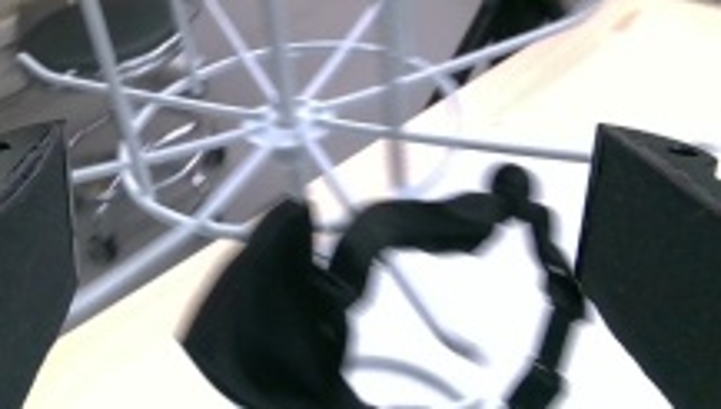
camera-to-pixel (214, 51) distance (millimetres) = 2111
straight-line distance pixel (613, 81) to pixel (646, 111) (millimetres) = 50
estimated depth of pixel (676, 114) (millimetres) = 571
closest between pixel (240, 14) and pixel (599, 374) = pixel (599, 374)
depth to pixel (646, 111) (millimetres) = 576
nearer to lens (pixel (613, 81) / pixel (387, 367)) = pixel (387, 367)
3D distance between pixel (240, 14) and pixel (599, 374) (millimetres) = 2063
